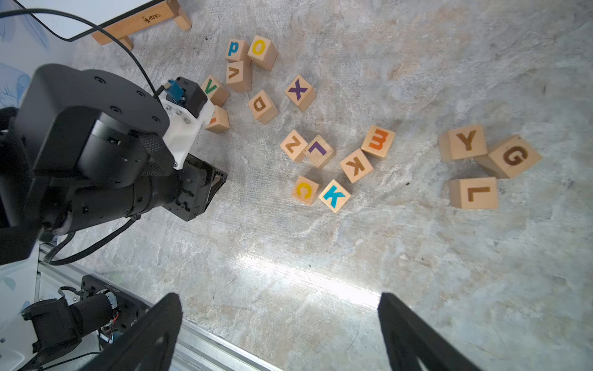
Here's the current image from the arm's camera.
The light-wood letter block at pixel (334, 196) is placed, relative to the brown-lettered block at pixel (511, 156), to the left in this shot.
direction to move the light-wood letter block at pixel (334, 196) to reach the plain wooden cube at pixel (472, 194), left or right: right
